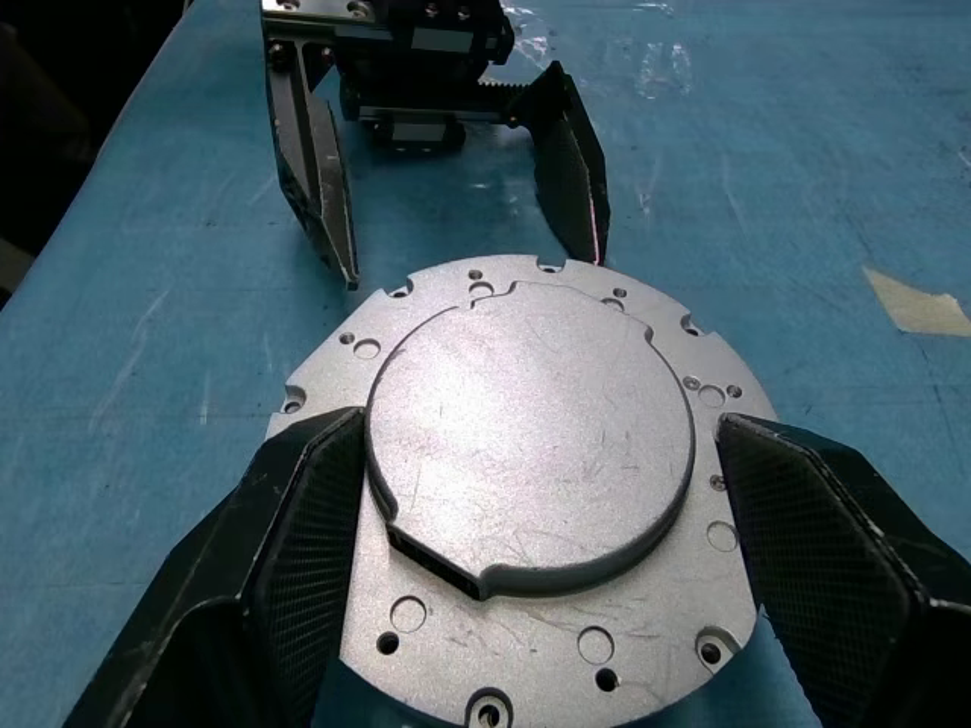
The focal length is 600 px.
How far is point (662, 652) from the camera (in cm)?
8.3
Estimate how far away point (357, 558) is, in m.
0.089
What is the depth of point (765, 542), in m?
0.086
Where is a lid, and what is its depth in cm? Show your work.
Position in the image: (533, 440)
Edge pixels: (381, 496), (681, 389)
Size in the image = √((681 − 381)² + (496 − 389)²) = 319 px
True size ≈ 5.3 cm
Depth = focal length × true size ÷ size in the image = 600 × 5.3 ÷ 319 = 10.0 cm
